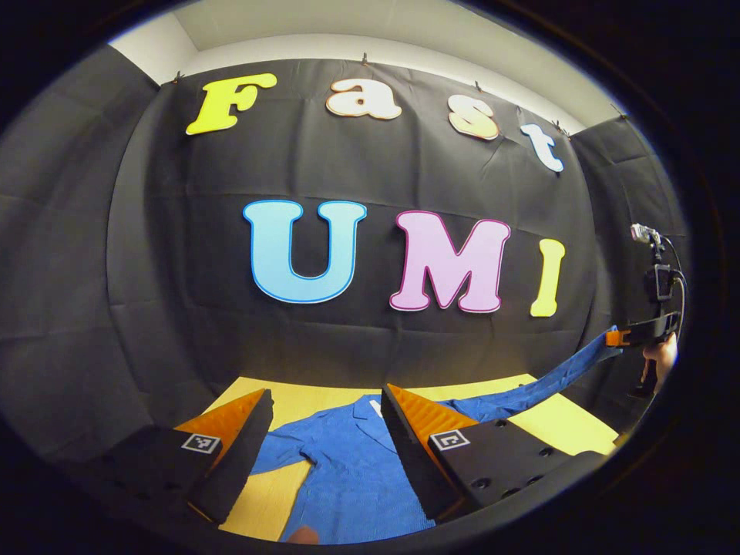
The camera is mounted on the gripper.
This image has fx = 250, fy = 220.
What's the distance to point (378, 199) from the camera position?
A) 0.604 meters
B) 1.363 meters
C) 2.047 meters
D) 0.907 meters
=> A
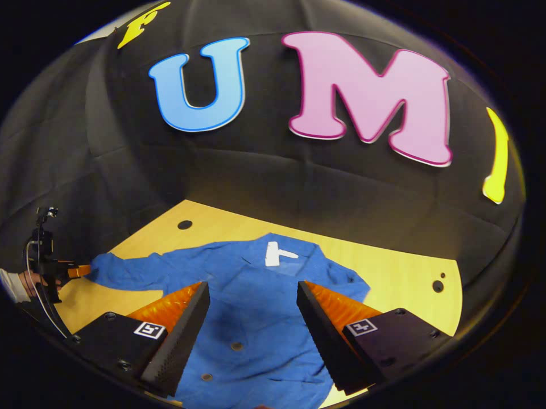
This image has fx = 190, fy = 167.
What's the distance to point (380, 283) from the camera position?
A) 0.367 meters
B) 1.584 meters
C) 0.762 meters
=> A
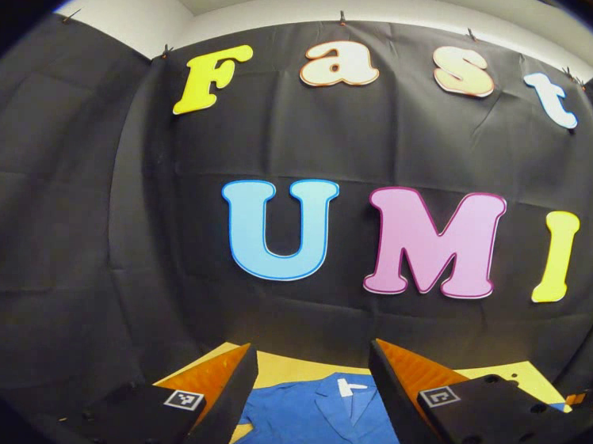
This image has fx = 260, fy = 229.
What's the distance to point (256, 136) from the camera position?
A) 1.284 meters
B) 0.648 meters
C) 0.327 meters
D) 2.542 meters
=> B
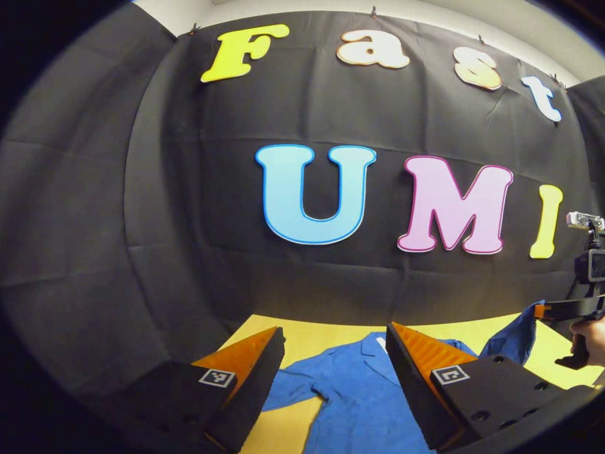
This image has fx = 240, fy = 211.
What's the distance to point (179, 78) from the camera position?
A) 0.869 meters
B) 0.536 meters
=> B
